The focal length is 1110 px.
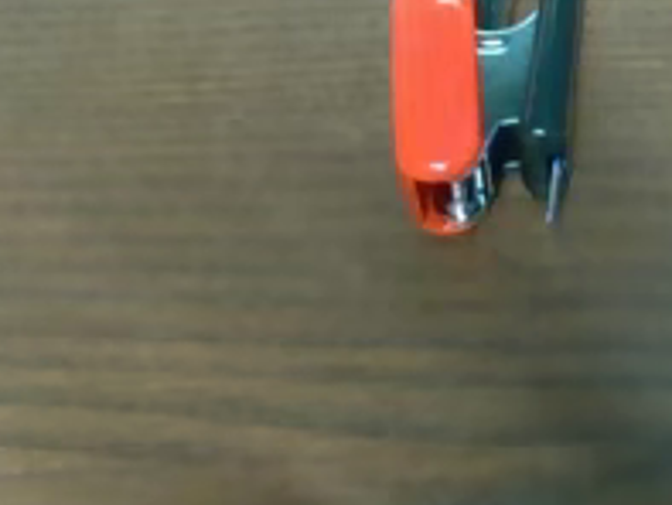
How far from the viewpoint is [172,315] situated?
0.208 m

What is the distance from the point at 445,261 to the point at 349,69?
1.94 inches

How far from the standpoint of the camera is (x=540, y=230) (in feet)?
0.657

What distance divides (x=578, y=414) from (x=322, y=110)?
81 millimetres

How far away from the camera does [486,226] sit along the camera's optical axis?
20.3 cm

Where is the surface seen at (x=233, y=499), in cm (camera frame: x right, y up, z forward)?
(-1.6, -4.1, 18.8)

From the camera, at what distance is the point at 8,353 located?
21.2 centimetres

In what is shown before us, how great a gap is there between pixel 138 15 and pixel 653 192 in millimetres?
117

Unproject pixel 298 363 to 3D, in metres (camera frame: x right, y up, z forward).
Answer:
(-0.006, -0.020, 0.198)

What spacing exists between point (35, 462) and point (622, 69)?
5.12 inches

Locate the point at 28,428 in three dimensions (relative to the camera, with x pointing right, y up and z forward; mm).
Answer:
(-53, -31, 204)

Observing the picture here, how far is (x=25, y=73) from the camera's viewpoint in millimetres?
245

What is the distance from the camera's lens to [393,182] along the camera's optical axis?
212 millimetres

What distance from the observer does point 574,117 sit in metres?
0.211

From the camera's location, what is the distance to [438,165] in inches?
7.34

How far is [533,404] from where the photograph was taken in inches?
7.26
